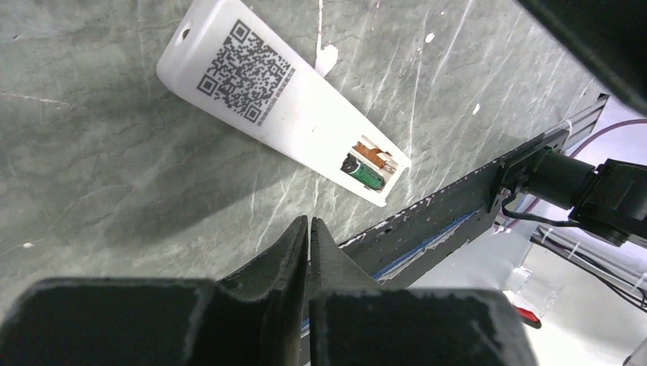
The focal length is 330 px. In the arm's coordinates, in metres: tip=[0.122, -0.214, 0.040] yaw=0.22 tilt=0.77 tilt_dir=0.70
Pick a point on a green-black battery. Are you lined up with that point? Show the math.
Green-black battery: at (353, 167)
Going straight down, the gripper lands at: (268, 192)
Gap right in the picture ≈ 0.040 m
Gap up in the picture ≈ 0.009 m
Picture right, in the arm's axes = (cos(yaw), sin(yaw)) = (cos(0.22), sin(0.22)) = (0.976, 0.218)
Picture up, in the arm's axes = (-sin(yaw), cos(yaw)) = (-0.218, 0.976)
Move = gap right * picture right + gap up * picture up = 0.040 * (0.976, 0.218) + 0.009 * (-0.218, 0.976) = (0.037, 0.018) m
New position = tip + move = (0.122, -0.214) + (0.037, 0.018) = (0.159, -0.196) m
Distance to move = sqrt(0.037^2 + 0.018^2) = 0.041 m
Lined up (within 0.02 m)? 0.041 >= 0.02, so no
